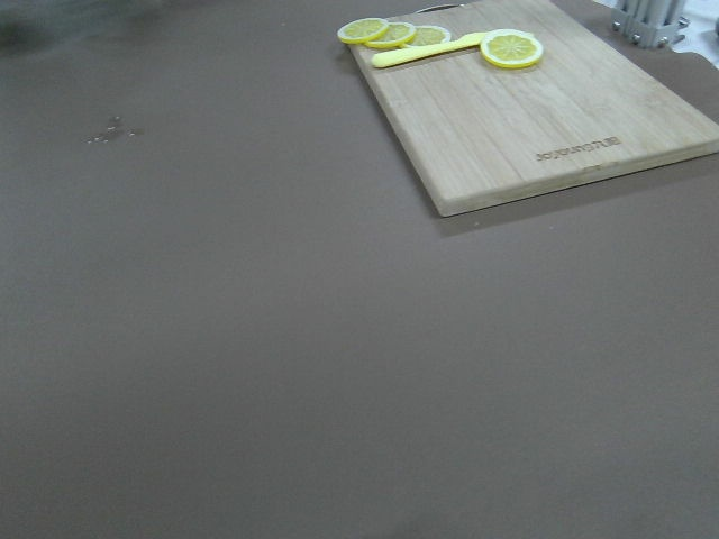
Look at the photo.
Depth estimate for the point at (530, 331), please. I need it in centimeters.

Approximately 31.7 centimeters

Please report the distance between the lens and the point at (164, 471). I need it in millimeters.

Approximately 275 millimeters

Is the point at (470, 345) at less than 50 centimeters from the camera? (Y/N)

Y

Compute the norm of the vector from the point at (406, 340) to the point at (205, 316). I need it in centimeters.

Approximately 13.4 centimeters

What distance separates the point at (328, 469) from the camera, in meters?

Approximately 0.269 meters

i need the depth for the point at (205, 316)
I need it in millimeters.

Approximately 344 millimeters

